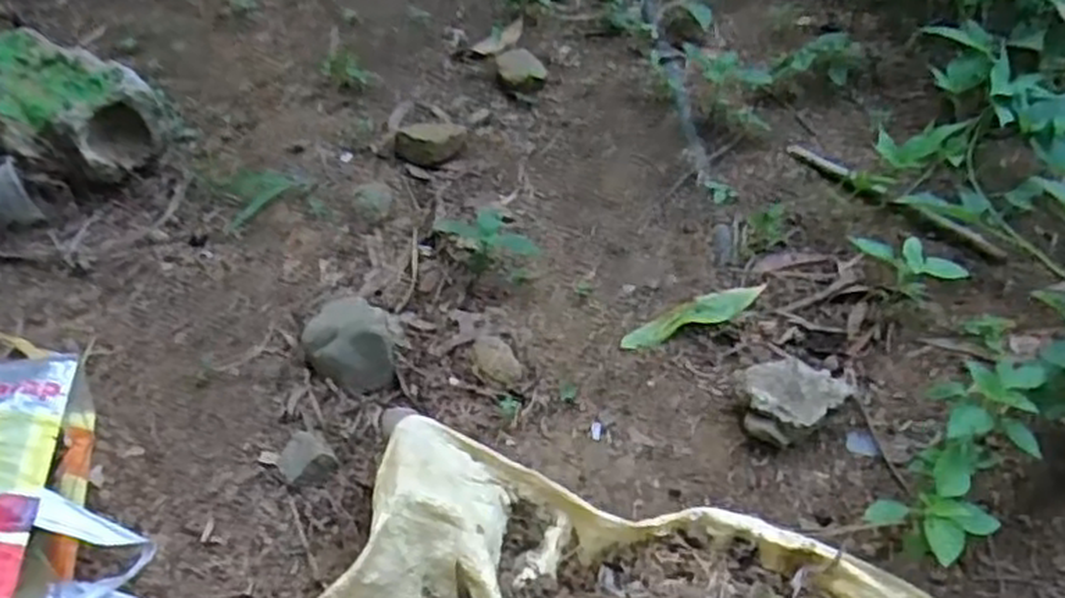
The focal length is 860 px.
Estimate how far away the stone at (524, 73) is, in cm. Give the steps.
Edges: (495, 70), (548, 70)
Actual size ~ 7.0 cm
Size in pixels = 548 - 495 = 53 px
Depth = focal length * actual size / size in pixels = 860 * 7.0 / 53 = 113.6 cm
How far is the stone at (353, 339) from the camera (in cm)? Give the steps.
Edges: (354, 296), (354, 394)
Actual size ~ 9.0 cm
Size in pixels = 394 - 296 = 98 px
Depth = focal length * actual size / size in pixels = 860 * 9.0 / 98 = 79.0 cm
